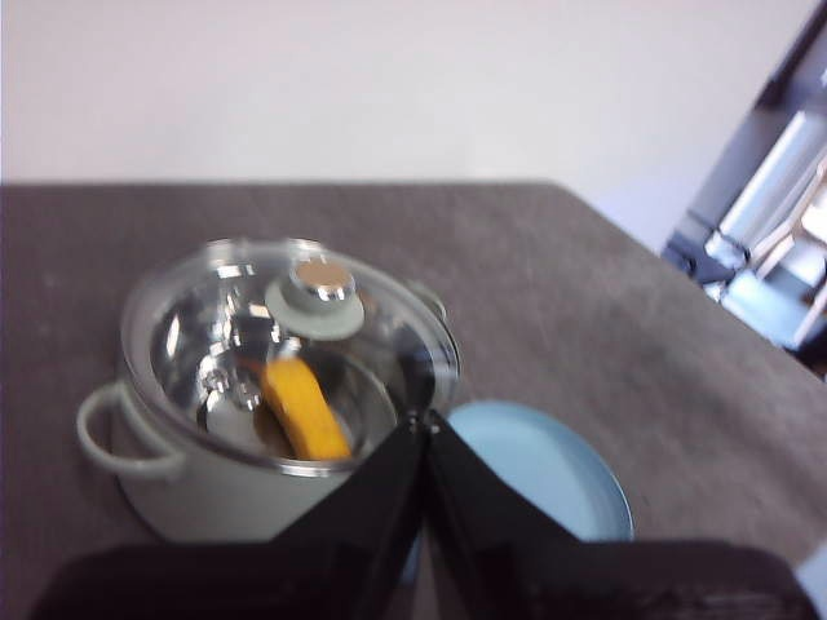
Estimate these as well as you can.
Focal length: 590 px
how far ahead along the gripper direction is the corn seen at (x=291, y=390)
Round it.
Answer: 30 centimeters.
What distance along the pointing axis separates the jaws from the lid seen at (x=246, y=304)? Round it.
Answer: 35 centimeters.
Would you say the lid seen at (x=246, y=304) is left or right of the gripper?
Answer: Left.
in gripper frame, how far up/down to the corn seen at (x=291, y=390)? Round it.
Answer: Down 15 centimeters.
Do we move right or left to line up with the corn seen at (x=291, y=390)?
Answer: Left.
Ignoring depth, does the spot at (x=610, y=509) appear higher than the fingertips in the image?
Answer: No.
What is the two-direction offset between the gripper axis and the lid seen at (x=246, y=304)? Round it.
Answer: Left 15 centimeters, then down 10 centimeters.
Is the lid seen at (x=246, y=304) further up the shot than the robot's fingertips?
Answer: Yes.
